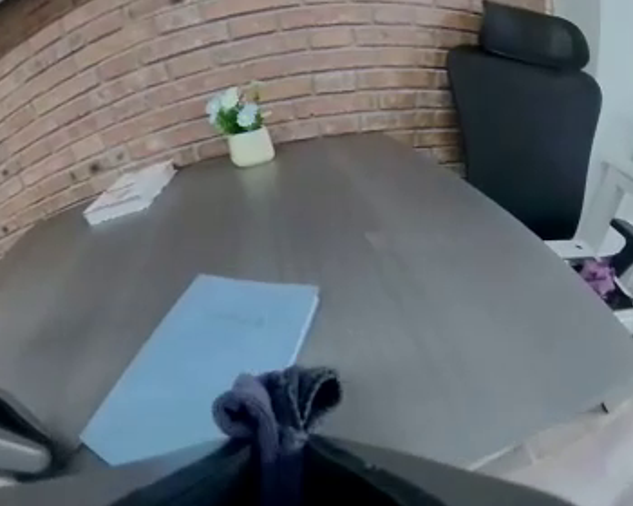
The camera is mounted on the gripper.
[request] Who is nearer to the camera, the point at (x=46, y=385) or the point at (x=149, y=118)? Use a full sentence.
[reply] Depth-wise, of the point at (x=46, y=385) and the point at (x=149, y=118), the nearer is the point at (x=46, y=385).
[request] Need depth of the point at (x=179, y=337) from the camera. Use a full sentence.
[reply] From the viewpoint of this photo, the point at (x=179, y=337) is 23.2cm away.
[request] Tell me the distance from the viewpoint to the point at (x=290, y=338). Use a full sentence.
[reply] From the lens, the point at (x=290, y=338) is about 21.9cm away.
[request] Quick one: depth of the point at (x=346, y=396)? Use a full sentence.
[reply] The distance from the camera to the point at (x=346, y=396) is 18.5cm.
